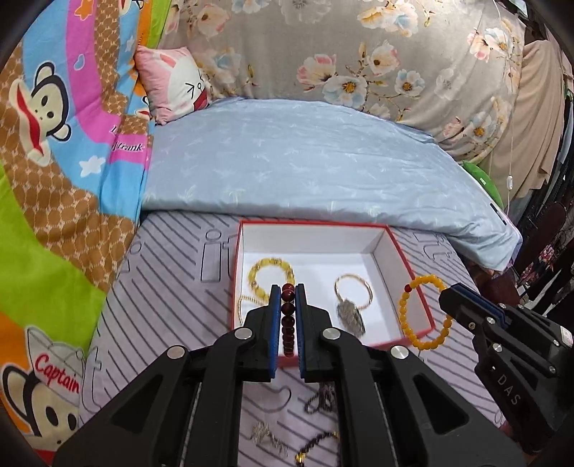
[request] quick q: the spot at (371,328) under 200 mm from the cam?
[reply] no
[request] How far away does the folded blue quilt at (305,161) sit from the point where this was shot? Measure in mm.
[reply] 516 mm
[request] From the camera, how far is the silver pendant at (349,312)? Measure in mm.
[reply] 268 mm
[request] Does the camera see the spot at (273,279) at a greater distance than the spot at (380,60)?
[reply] no
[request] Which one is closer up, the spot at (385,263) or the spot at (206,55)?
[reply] the spot at (385,263)
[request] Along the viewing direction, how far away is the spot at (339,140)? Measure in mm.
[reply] 683 mm
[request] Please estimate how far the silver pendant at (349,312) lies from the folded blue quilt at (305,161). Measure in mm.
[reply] 373 mm
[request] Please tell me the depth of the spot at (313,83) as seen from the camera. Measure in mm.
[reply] 881 mm
